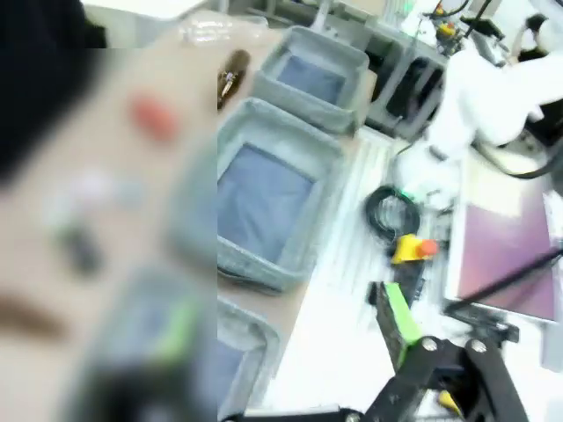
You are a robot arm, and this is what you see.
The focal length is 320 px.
Let me know the depth of the spot at (438, 28). Reply in plain English.
Roughly 63 inches from the viewpoint.
Could you check if the spot at (194, 279) is closer to the camera than 10 inches?
no
At what distance from the camera does the spot at (40, 331) appear? Reply in plain English.
Looks like 14 inches.
Give the depth of the spot at (296, 196) relative to the camera. Reply in plain English.
I'd say 23 inches.
Of the spot at (156, 117) and the spot at (371, 236), which one is farther from the camera? Reply in plain English.
The more distant is the spot at (371, 236).
need distance the spot at (438, 28) to the spot at (371, 236)
Reply in plain English.
I'd say 65 inches.
If you measured straight from the spot at (194, 279) to the spot at (40, 331) with a ruler, what would you get? Reply in plain English.
11 inches
